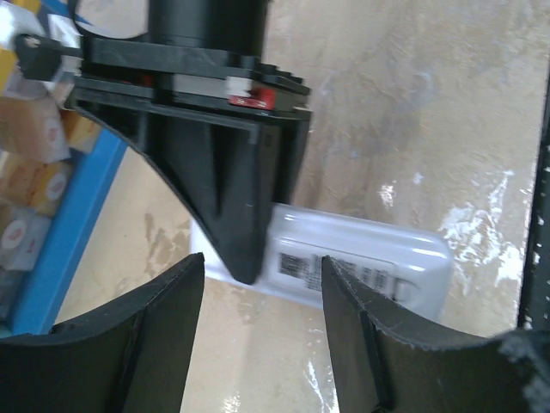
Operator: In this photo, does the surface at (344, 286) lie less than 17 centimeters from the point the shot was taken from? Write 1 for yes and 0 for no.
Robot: 1
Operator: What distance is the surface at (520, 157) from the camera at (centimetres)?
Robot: around 22.2 centimeters
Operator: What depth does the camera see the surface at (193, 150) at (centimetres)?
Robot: around 15.6 centimeters
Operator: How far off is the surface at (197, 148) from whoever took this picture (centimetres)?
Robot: around 15.5 centimeters
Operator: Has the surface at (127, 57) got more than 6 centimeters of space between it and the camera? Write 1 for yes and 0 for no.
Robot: 1
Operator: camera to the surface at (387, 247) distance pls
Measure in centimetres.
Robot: around 14.0 centimeters
